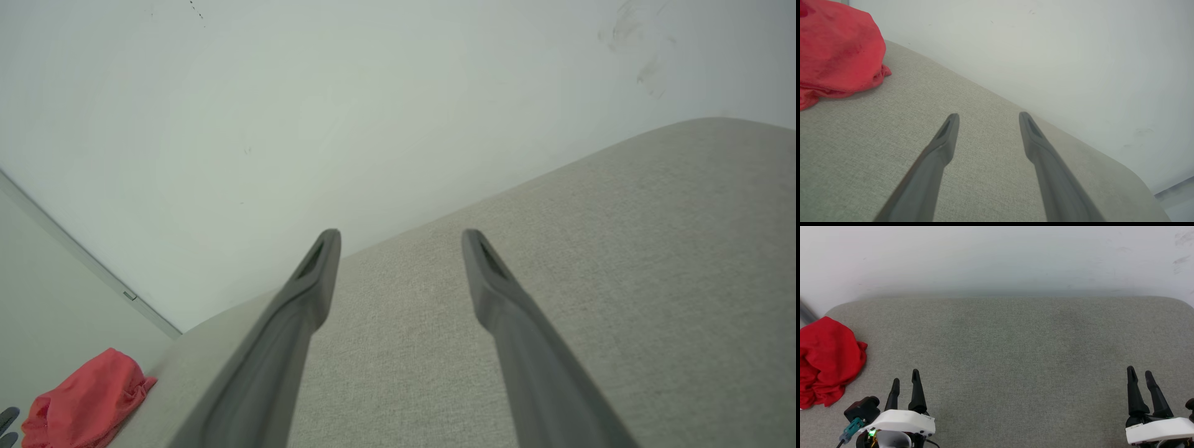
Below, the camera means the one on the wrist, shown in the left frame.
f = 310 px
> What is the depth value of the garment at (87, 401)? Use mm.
439 mm
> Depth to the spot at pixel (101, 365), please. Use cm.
49.5 cm
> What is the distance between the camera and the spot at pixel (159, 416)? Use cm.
41.0 cm
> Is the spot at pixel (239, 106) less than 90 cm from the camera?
yep
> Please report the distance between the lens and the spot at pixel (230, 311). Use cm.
63.0 cm
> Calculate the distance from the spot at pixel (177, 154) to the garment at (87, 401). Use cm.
50.2 cm
